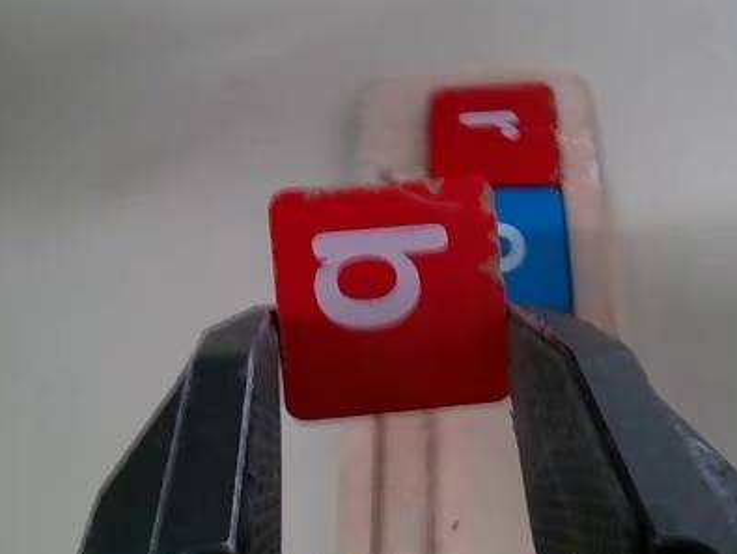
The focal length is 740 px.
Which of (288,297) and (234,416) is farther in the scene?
(288,297)

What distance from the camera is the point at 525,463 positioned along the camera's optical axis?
0.092 m

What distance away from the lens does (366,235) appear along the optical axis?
0.333ft

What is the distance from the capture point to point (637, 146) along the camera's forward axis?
0.178m

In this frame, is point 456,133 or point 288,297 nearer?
point 288,297

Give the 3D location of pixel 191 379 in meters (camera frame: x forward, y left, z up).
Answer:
(0.075, 0.018, -0.011)

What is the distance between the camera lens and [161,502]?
63 mm

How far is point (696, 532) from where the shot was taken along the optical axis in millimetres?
59

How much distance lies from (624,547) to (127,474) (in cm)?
4.4

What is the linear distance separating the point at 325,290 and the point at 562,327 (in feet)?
0.104

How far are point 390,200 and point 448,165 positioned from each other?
7.8 cm

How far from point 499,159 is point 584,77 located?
3.4cm

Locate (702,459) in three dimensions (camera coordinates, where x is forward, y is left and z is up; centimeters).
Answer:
(6.5, -2.9, -1.6)

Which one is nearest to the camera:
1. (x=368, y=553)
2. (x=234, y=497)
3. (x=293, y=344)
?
(x=234, y=497)

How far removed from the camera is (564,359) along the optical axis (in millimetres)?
78

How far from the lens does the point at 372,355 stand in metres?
0.099

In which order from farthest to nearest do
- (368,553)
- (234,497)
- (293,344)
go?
(368,553) > (293,344) > (234,497)

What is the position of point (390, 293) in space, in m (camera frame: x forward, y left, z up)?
(0.100, -0.003, -0.002)

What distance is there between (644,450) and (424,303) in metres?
0.040

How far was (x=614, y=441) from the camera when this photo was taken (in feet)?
0.219

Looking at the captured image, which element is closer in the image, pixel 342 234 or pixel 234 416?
pixel 234 416

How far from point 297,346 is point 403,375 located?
15mm

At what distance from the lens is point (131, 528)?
61 millimetres
